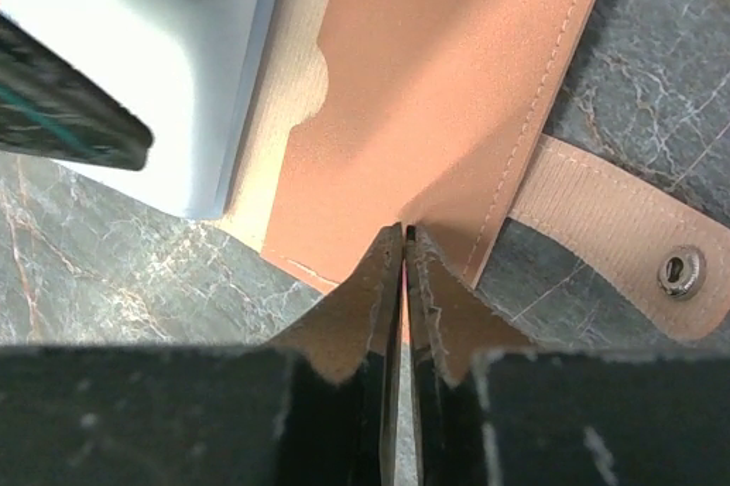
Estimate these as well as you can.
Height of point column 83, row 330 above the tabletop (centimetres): 0.0
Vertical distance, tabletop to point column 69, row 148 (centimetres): 6.2
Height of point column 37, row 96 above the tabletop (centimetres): 7.2
